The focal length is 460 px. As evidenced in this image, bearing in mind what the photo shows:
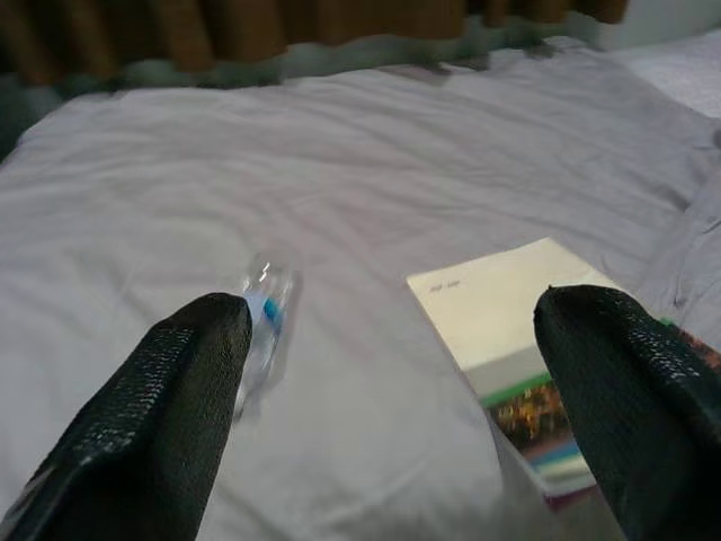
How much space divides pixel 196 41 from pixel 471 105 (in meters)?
0.562

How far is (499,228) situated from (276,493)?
0.419 m

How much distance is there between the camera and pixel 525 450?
0.363m

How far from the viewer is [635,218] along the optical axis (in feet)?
1.939

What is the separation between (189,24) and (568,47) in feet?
2.787

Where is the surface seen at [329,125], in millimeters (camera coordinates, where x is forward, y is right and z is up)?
(860, -65, 272)

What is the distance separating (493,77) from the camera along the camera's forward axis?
0.980m

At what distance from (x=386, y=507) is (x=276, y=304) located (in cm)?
23.5

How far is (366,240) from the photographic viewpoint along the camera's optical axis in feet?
1.959

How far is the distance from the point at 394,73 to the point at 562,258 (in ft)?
2.165

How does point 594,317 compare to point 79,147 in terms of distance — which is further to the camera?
point 79,147

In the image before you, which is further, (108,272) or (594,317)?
(108,272)

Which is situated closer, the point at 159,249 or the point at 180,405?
the point at 180,405

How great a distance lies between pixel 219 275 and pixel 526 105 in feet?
2.211

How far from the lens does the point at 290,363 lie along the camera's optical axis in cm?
44.4

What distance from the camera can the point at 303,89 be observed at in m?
0.980

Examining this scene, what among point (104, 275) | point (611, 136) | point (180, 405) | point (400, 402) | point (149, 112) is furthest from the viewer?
point (149, 112)

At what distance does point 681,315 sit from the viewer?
439 millimetres

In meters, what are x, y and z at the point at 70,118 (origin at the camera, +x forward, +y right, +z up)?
(0.918, -0.599, 0.307)

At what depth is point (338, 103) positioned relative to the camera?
3.034 ft

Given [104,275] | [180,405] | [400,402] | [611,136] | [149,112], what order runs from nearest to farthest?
[180,405]
[400,402]
[104,275]
[611,136]
[149,112]

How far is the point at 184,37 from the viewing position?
0.890 metres

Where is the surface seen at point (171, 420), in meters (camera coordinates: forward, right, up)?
(0.063, -0.027, -0.021)
